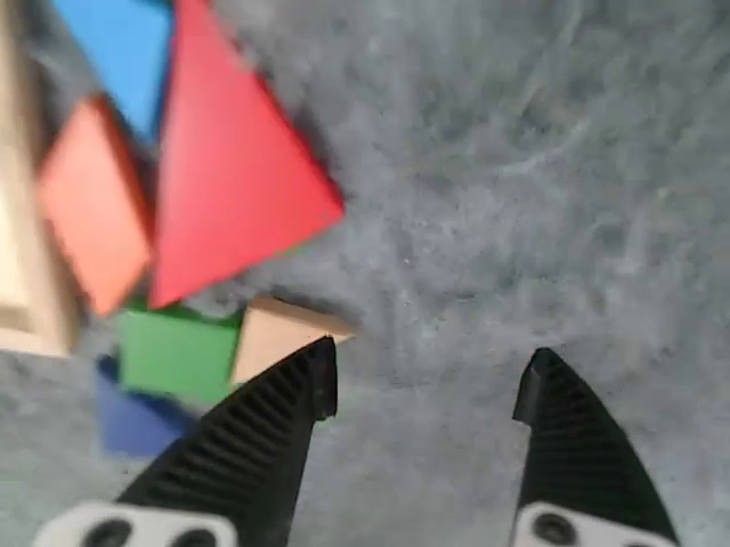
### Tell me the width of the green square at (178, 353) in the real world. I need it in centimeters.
Somewhere near 3.7 centimeters.

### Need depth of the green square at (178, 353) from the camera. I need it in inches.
The depth is 6.9 inches.

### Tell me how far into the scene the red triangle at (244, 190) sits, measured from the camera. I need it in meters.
Roughly 0.143 meters from the viewpoint.

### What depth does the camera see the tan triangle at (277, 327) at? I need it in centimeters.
Maybe 16.9 centimeters.

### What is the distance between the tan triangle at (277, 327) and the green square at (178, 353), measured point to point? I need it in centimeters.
approx 3.6 centimeters

